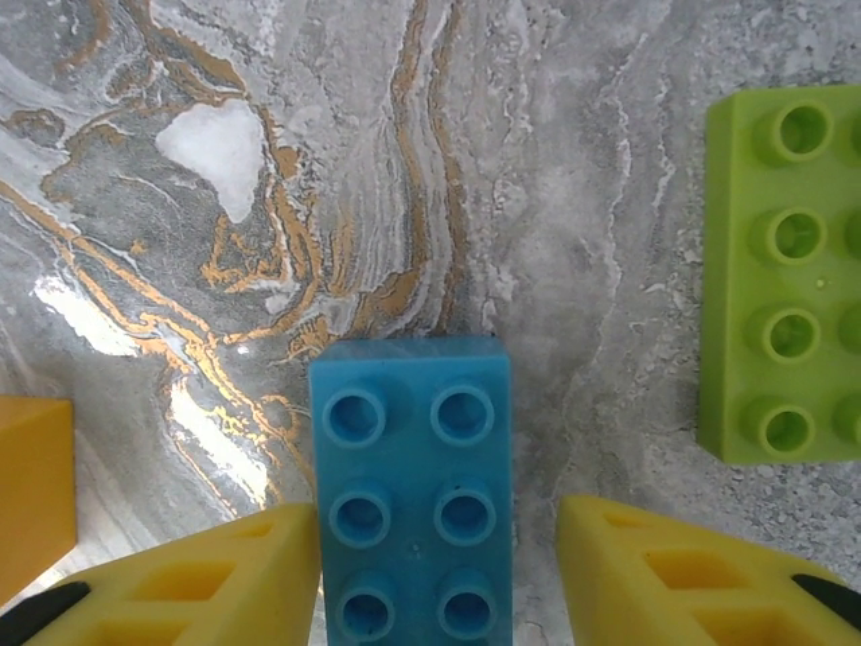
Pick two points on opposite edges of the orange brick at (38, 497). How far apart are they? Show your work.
True size ≈ 3.3 cm
Opposite edges: (38, 397), (38, 575)
Size in the image = 575 − 397 = 178 px
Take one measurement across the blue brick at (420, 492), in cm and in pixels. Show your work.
True size ≈ 3.1 cm
Opposite edges: (318, 495), (512, 490)
Size in the image = √((512 − 318)² + (495 − 490)²) = 194 px
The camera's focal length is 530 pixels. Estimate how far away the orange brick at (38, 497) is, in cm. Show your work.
Distance = focal length × true size ÷ size in the image = 530 × 3.3 ÷ 178 = 9.8 cm
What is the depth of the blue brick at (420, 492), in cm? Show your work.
Distance = focal length × true size ÷ size in the image = 530 × 3.1 ÷ 194 = 8.5 cm
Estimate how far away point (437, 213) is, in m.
0.10
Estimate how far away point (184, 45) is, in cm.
9.3
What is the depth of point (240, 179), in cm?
9.6
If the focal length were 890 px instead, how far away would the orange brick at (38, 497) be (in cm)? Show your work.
Distance = focal length × true size ÷ size in the image = 890 × 3.3 ÷ 178 = 16.5 cm
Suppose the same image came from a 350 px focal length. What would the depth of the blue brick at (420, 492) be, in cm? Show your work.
Distance = focal length × true size ÷ size in the image = 350 × 3.1 ÷ 194 = 5.6 cm
